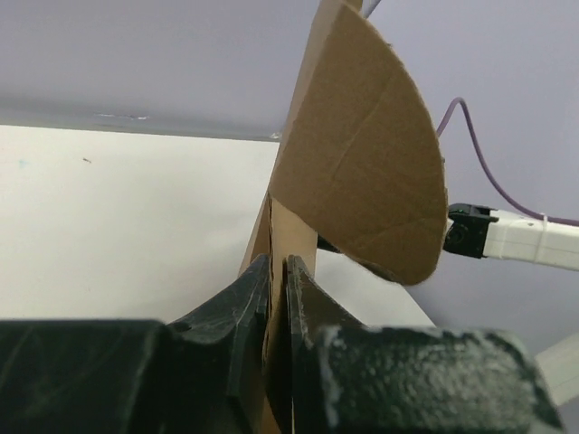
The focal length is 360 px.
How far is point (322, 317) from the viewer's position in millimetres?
81

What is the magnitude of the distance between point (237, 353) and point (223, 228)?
0.57m

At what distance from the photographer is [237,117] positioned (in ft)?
2.92

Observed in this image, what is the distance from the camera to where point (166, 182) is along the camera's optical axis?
619 millimetres

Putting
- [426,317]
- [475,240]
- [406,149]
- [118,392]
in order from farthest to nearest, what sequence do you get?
[426,317] → [475,240] → [406,149] → [118,392]

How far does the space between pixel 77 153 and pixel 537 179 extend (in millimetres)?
841

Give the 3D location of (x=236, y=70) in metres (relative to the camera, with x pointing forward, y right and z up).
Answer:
(0.755, -0.122, 0.322)

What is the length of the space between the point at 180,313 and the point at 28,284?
17.1 cm

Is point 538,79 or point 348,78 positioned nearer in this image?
point 348,78

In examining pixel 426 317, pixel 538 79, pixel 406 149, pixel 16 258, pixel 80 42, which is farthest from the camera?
pixel 426 317

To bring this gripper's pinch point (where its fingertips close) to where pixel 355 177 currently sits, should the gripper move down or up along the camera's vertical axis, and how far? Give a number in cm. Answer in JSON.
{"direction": "up", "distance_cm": 2.7}

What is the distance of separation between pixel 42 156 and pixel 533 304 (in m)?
0.94

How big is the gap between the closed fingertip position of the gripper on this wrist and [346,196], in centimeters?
6.4

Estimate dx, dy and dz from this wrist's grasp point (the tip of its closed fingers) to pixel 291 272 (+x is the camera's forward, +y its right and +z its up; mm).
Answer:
(-35, 4, -1)

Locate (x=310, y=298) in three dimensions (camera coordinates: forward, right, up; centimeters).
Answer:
(9.4, 0.5, -2.1)

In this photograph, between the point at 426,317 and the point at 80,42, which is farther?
the point at 426,317

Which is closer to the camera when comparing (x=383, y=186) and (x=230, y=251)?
(x=383, y=186)

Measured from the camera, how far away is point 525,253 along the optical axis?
44.3 cm

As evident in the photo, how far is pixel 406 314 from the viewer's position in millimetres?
793

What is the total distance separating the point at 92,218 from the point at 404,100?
1.646 ft

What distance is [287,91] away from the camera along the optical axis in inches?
36.54

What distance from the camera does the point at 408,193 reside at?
0.09 metres

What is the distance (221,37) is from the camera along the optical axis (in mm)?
661

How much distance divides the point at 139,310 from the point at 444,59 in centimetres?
77.9

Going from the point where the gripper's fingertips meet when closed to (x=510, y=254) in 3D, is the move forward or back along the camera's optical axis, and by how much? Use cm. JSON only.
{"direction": "forward", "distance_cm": 30.0}

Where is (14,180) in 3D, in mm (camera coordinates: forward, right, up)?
(448, -358, 51)

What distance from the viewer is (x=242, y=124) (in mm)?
922
